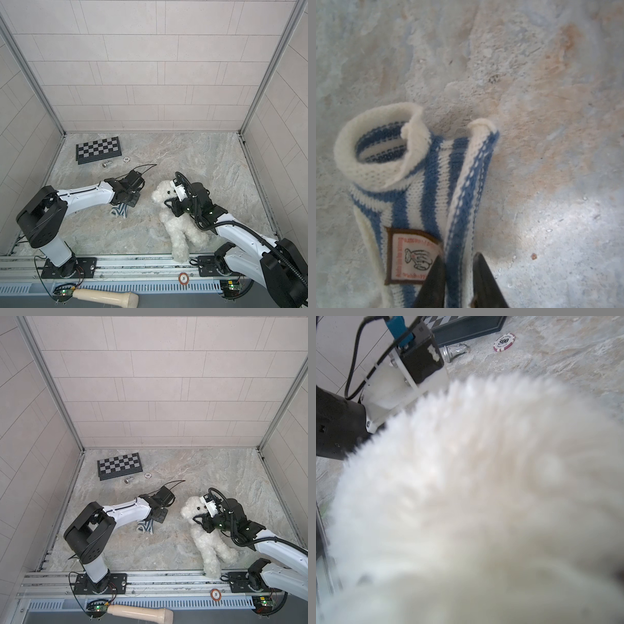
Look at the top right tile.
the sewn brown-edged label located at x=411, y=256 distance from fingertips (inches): 1.0
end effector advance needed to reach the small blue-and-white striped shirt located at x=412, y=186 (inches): 0.6
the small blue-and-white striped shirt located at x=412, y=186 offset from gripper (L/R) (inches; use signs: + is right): -0.9
